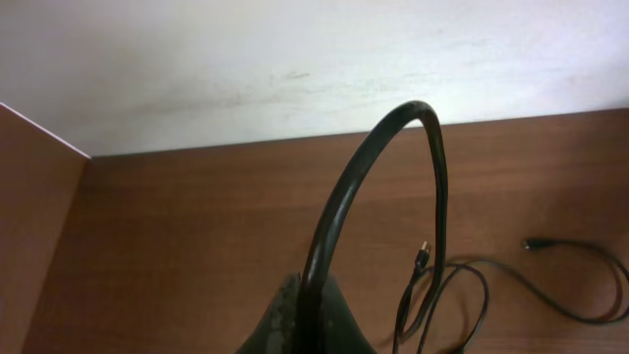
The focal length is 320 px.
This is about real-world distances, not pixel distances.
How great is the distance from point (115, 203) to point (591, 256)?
2.861 ft

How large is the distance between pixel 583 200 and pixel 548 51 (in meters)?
0.257

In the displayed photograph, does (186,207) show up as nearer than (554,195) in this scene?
No

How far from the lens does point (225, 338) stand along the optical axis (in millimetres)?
516

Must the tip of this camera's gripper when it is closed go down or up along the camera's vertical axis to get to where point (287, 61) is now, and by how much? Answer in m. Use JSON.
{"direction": "up", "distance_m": 0.212}

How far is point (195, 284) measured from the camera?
0.563 metres

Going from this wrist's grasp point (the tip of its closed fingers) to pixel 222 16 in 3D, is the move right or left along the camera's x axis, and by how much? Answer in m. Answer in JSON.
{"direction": "left", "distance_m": 0.121}

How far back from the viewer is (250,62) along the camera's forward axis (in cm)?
48.9

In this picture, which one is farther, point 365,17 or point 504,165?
point 504,165

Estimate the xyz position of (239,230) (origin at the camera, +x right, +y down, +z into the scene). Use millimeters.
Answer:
(-142, 99, 598)

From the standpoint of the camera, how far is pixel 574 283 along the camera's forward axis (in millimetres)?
481

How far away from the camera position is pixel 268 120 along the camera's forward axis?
621mm

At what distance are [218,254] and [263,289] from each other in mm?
110

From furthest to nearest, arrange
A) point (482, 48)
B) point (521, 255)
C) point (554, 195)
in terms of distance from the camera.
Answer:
point (554, 195)
point (521, 255)
point (482, 48)

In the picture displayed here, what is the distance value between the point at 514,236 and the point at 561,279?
87 mm

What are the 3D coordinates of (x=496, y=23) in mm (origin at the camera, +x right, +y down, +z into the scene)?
(247, -210, 430)

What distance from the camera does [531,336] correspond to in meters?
0.458

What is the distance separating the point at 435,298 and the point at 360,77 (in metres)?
0.370

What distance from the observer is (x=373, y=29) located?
437mm

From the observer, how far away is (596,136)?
0.582 metres

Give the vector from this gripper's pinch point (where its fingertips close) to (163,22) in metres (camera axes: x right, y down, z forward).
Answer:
(-0.202, -0.242, 0.329)

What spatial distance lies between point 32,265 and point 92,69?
0.391 meters

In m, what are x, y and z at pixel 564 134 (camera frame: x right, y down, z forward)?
(0.469, -0.082, 0.593)

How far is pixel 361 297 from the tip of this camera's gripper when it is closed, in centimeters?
45.6

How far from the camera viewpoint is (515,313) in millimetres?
474

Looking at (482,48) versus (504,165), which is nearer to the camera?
(482,48)

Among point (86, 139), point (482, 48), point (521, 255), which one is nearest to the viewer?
point (482, 48)
